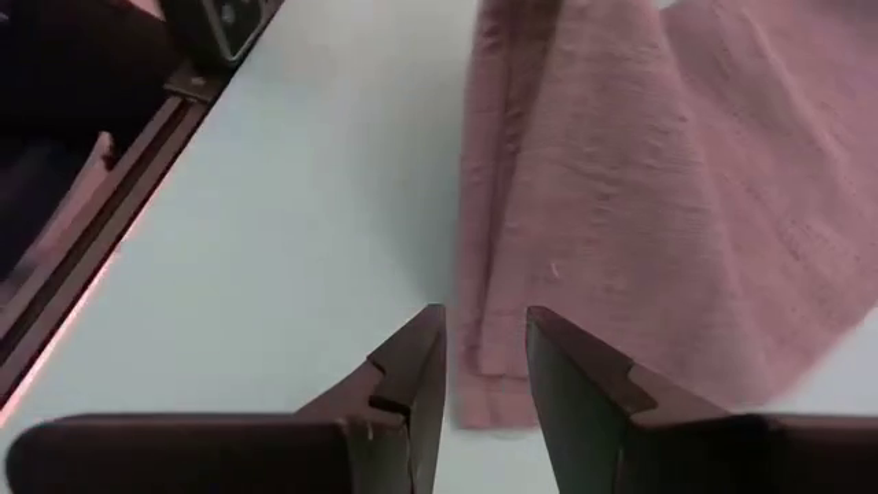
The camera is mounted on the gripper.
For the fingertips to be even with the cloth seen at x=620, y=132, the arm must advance 8.1 cm.
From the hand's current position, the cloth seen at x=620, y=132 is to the right.
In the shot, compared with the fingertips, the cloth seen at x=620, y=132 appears higher.
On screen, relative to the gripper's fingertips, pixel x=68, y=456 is lower.
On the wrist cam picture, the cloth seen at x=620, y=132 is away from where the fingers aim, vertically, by 3.8 cm up.
